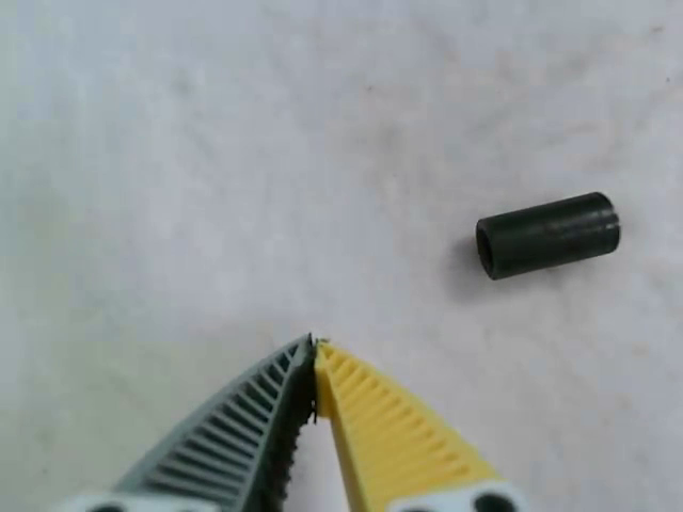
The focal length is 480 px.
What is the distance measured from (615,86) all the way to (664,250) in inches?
2.10

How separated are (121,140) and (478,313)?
129 millimetres

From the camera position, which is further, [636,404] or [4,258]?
[4,258]

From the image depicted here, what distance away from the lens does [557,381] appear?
0.136m

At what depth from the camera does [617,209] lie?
0.474 ft

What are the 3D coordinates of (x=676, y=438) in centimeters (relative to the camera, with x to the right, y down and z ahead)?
(9.1, 5.0, 13.1)

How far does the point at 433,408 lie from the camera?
137mm

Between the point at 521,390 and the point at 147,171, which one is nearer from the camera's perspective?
the point at 521,390

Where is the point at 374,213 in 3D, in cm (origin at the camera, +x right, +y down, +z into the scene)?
(1.0, -1.3, 15.0)

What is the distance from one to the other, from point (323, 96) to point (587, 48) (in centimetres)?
8.6

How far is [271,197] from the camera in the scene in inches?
6.06

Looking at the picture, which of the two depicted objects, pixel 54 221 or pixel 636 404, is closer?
pixel 636 404

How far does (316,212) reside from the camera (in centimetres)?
15.2

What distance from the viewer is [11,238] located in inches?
6.23

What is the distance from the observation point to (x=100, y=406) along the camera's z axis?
145 mm

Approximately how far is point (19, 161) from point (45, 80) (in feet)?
0.100

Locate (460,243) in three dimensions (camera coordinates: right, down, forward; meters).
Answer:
(0.036, -0.004, 0.146)

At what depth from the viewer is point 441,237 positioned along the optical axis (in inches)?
5.78

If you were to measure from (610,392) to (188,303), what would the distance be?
12.5 centimetres

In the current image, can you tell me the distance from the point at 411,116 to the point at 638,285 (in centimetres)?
8.4

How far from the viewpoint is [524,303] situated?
14.1cm
